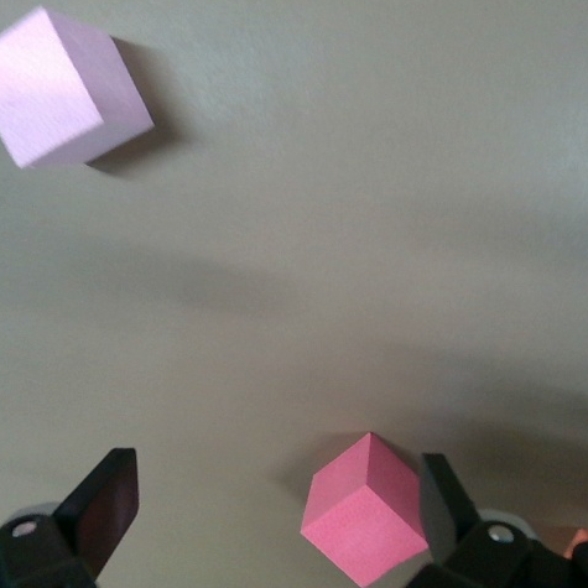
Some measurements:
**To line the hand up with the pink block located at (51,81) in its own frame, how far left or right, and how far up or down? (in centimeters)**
Aligning the claw with the pink block located at (51,81) in the end effector's frame takes 12.4 cm left and 16.6 cm up.

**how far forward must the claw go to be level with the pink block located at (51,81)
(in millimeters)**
In the gripper's forward direction, the gap from the tips to the pink block located at (51,81) measures 98 mm.

